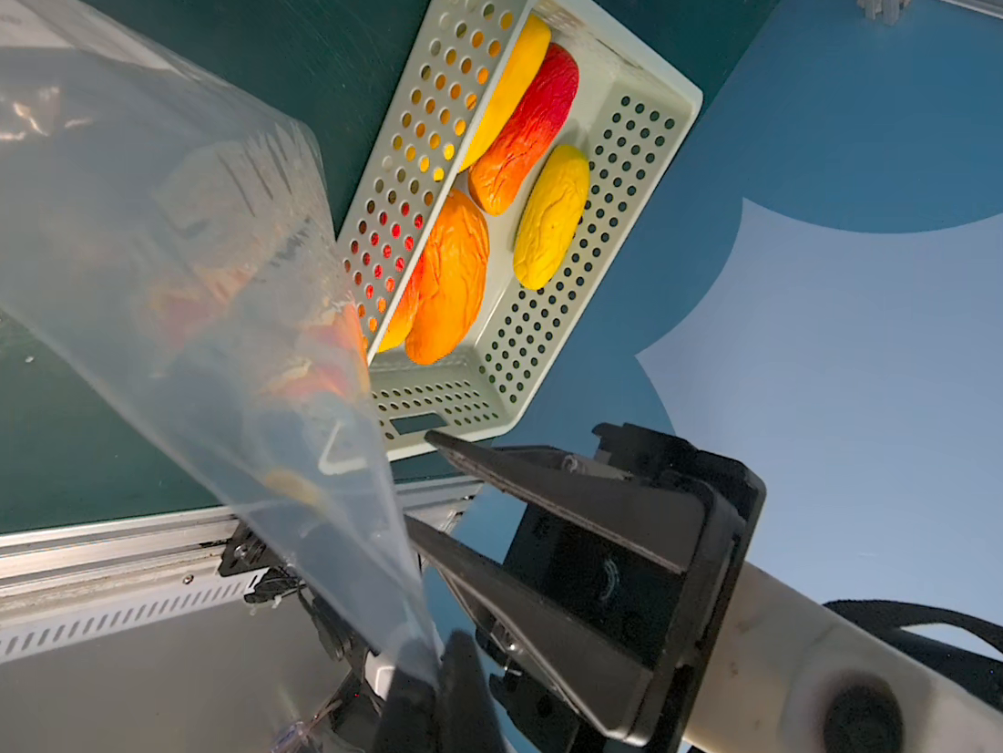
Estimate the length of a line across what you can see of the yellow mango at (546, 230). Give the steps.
Actual size: about 12.0 cm
Edges: (528, 288), (574, 148)
Size in the image = sqrt((574 - 528)^2 + (288 - 148)^2) = 147 px
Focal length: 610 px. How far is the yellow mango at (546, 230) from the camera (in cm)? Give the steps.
Depth = focal length * actual size / size in the image = 610 * 12.0 / 147 = 49.8 cm
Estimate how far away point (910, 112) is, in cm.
58.9
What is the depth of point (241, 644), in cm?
69.6
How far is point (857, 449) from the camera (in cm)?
60.4
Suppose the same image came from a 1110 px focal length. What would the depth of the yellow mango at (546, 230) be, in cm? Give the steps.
Depth = focal length * actual size / size in the image = 1110 * 12.0 / 147 = 90.6 cm
